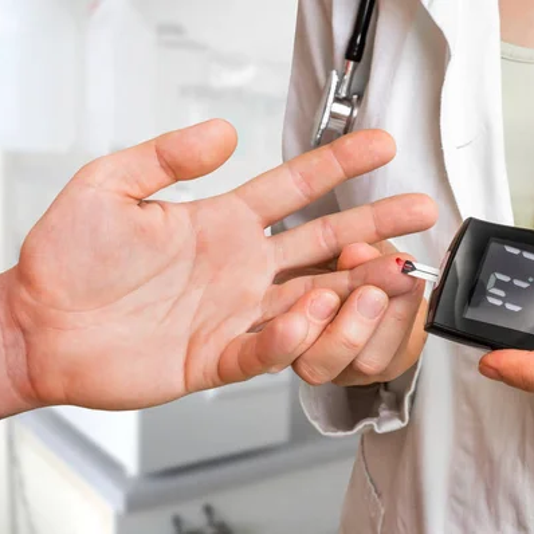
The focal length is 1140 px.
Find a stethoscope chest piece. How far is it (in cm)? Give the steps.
Pixel: (334, 110)
Edge pixels: (318, 145), (340, 75)
Apparent size = sqrt((340 - 318)^2 + (145 - 75)^2) = 73 px
Physical size: about 3.8 cm
Depth = focal length * physical size / apparent size = 1140 * 3.8 / 73 = 59.3 cm
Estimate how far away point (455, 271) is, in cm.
48.9
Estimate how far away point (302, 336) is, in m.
0.49
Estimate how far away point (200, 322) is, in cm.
54.0
